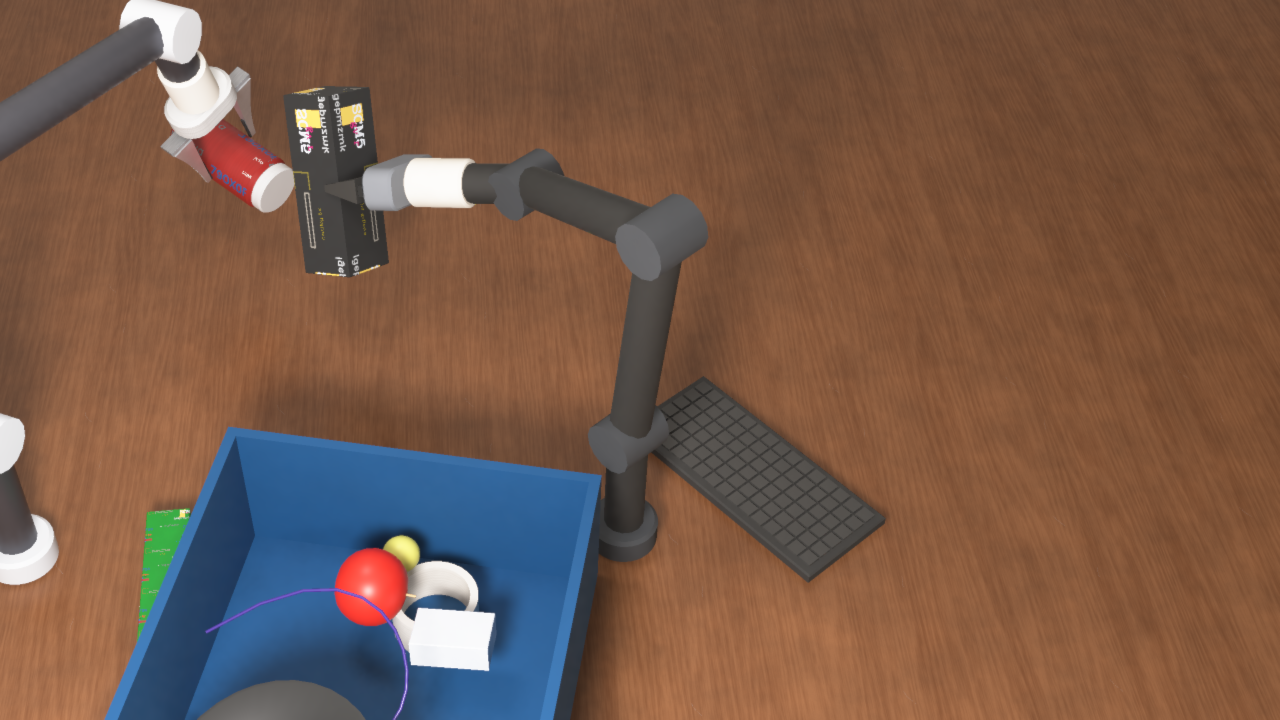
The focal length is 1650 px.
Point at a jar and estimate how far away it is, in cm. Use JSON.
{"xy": [245, 167], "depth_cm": 199.3}
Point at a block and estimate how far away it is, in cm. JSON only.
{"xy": [453, 639], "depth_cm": 166.6}
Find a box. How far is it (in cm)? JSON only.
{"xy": [330, 158], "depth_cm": 188.4}
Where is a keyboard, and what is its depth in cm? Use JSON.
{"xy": [762, 480], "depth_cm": 192.9}
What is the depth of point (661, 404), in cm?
201.2
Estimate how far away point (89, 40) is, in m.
2.518
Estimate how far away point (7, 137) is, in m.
1.553
